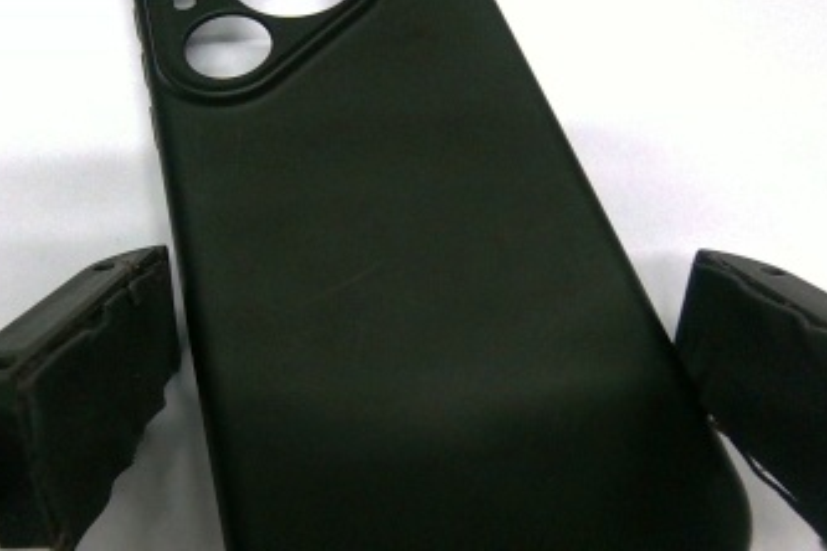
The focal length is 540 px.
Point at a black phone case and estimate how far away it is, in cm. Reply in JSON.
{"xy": [450, 400], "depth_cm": 8.5}
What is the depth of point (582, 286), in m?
0.092
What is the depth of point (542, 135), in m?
0.104
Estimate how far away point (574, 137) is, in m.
0.115
